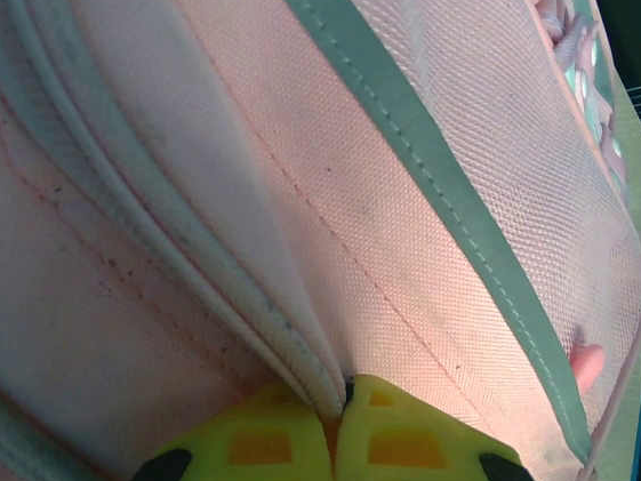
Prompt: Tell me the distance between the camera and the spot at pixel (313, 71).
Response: I'd estimate 8.7 centimetres.

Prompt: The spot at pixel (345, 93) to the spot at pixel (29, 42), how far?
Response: Estimated: 5.5 centimetres.

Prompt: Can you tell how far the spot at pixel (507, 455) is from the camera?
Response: Depth: 6.1 centimetres.

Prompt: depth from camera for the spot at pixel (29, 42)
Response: About 6.9 centimetres from the camera.

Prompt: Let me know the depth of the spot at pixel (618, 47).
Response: It's 55.3 centimetres away.

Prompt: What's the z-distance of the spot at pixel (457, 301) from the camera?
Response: Around 11.1 centimetres.

